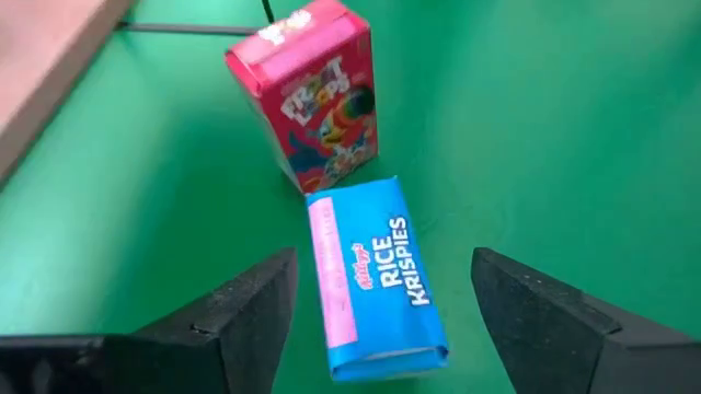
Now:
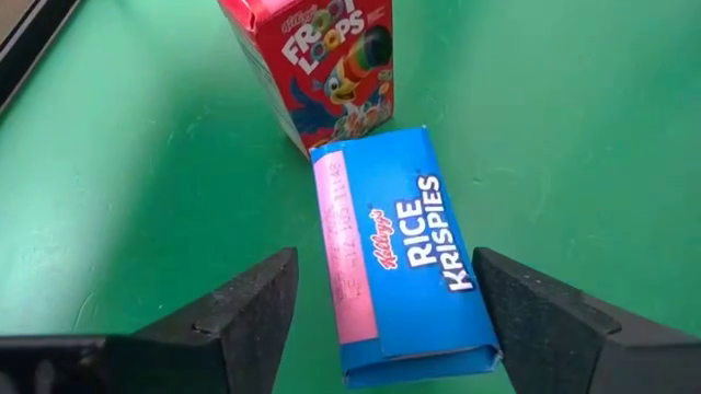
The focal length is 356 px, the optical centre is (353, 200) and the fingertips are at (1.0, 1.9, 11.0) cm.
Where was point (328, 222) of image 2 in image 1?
[319, 253]
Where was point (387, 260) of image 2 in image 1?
[364, 282]
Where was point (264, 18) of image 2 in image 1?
[267, 85]
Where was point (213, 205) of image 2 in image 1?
[216, 233]
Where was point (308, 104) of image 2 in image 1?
[302, 150]
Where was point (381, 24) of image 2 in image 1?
[364, 84]
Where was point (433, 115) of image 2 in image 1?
[410, 154]
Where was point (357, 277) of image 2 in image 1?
[342, 296]
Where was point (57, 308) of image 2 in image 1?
[64, 326]
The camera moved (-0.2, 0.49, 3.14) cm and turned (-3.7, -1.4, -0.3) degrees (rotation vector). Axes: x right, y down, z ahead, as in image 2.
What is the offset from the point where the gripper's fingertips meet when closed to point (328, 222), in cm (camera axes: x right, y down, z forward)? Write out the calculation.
In image 1: (319, 253)
Lens distortion: small
Corrected for the turn = (319, 253) rotated by (3.7, 1.4, 0.3) degrees = (328, 229)
Shift in y = 229 - 222 = 7 px, too small to triangulate
Depth by eye: about 10.3 cm
Right of the camera = (x - centre x) * depth / focal length = (328 - 353) * 10.3 / 356 = -0.7 cm
Down from the camera = (y - centre y) * depth / focal length = (222 - 200) * 10.3 / 356 = 0.6 cm
From the fingertips = (right, down, depth) - fingertips = (-0.7, 0.6, 10.3) - (1.0, 1.9, 11.0) = (-1.7, -1.3, -0.7) cm
Is that point where the fingertips would close? maybe
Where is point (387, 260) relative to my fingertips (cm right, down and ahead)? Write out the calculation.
In image 1: (364, 282)
Lens distortion: small
Corrected for the turn = (364, 282) rotated by (3.7, 1.4, 0.3) degrees = (372, 258)
Shift in x = 372 - 387 = -15 px
Pixels from centre = 372 - 353 = 19 px
Depth = (focal length * move right - pixels from centre * move ahead) / shift = (356 * (-0.2) - 19 * 3.14) / (-15) = (-71.2 - 59.66) / (-15) = -130.86 / (-15) = 8.7 cm
Right of the camera = (x - centre x) * depth / focal length = (387 - 353) * 8.7 / 356 = 0.8 cm
Down from the camera = (y - centre y) * depth / focal length = (260 - 200) * 8.7 / 356 = 1.5 cm
From the fingertips = (right, down, depth) - fingertips = (0.8, 1.5, 8.7) - (1.0, 1.9, 11.0) = (-0.2, -0.4, -2.3) cm
Is that point where the fingertips would close? maybe
